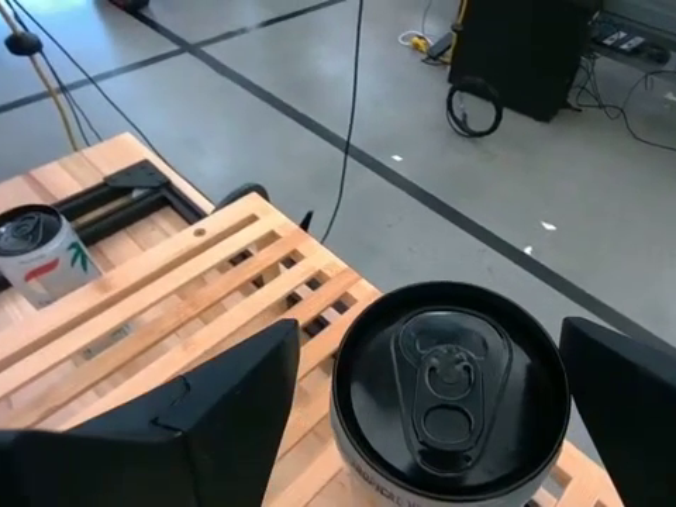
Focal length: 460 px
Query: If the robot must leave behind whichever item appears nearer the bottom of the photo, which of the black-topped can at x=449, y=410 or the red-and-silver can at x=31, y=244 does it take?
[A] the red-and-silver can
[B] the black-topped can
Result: [A]
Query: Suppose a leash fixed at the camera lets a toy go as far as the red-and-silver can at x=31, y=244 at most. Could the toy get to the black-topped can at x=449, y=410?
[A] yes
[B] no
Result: [A]
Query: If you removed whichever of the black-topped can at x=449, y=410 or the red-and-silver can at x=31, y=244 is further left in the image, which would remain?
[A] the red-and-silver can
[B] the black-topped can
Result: [B]
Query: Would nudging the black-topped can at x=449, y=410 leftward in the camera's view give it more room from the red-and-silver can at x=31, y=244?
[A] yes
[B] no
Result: [B]
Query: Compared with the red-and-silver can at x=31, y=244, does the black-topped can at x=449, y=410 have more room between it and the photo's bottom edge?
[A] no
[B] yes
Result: [A]
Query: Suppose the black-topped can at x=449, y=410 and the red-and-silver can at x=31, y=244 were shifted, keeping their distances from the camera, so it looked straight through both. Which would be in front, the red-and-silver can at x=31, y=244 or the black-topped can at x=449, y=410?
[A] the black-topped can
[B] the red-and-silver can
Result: [A]
